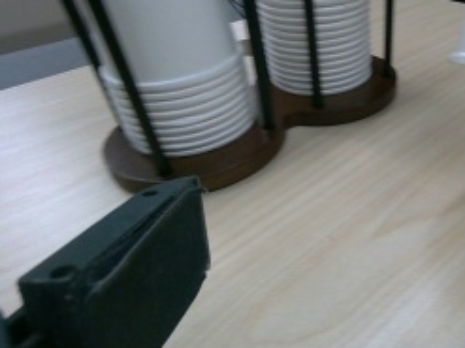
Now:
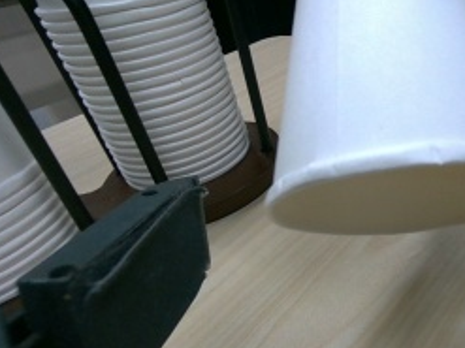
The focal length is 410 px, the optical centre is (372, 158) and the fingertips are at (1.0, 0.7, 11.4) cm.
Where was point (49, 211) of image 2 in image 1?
[243, 91]
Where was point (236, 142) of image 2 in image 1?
[364, 66]
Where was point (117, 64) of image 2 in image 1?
out of view
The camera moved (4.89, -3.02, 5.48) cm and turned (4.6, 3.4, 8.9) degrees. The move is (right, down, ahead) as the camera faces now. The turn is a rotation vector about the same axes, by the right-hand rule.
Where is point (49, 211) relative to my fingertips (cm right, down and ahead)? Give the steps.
In image 1: (243, 91)
Lens distortion: small
Corrected for the turn = (243, 91) rotated by (-4.6, -3.4, -8.9) degrees = (210, 146)
Shift in x = 210 − 49 = 161 px
Pixels from centre = 210 − 372 = -162 px
Depth = (focal length × move right − pixels from centre × move ahead) / shift = (410 × 4.89 − (-162) × 5.48) / 161 = (2004.9 − (-887.76)) / 161 = 2892.66 / 161 = 18.0 cm
Right of the camera ≈ -14.4 cm
Down from the camera ≈ 2.4 cm
From the fingertips = (right, down, depth) − fingertips = (-14.4, 2.4, 18.0) − (1.0, 0.7, 11.4) = (-15.4, 1.7, 6.6) cm
Is that point where the fingertips would close? no
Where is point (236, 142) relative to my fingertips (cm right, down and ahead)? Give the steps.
In image 1: (364, 66)
Lens distortion: small
Corrected for the turn = (364, 66) rotated by (-4.6, -3.4, -8.9) degrees = (329, 104)
Shift in x = 329 − 236 = 93 px
Pixels from centre = 329 − 372 = -43 px
Depth = (focal length × move right − pixels from centre × move ahead) / shift = (410 × 4.89 − (-43) × 5.48) / 93 = (2004.9 − (-235.64)) / 93 = 2240.54 / 93 = 24.1 cm
Right of the camera = (x − centre x) × depth / focal length = (236 − 372) × 24.1 / 410 = -8.0 cm
Down from the camera = (y − centre y) × depth / focal length = (142 − 158) × 24.1 / 410 = -0.9 cm
From the fingertips = (right, down, depth) − fingertips = (-8.0, -0.9, 24.1) − (1.0, 0.7, 11.4) = (-9.0, -1.6, 12.7) cm
Is that point where the fingertips would close? no
